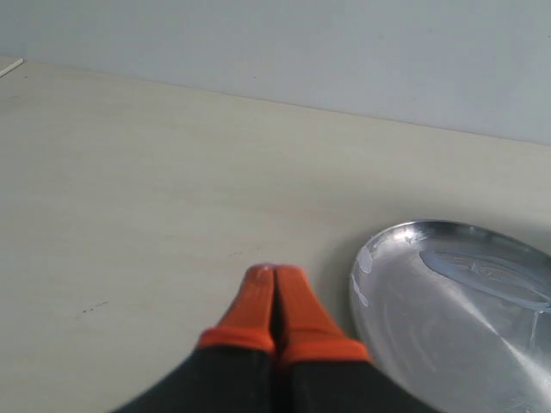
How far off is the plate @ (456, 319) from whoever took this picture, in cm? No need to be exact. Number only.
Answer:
35
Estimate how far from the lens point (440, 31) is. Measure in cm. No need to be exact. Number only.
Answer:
60
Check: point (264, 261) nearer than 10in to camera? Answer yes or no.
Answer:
no
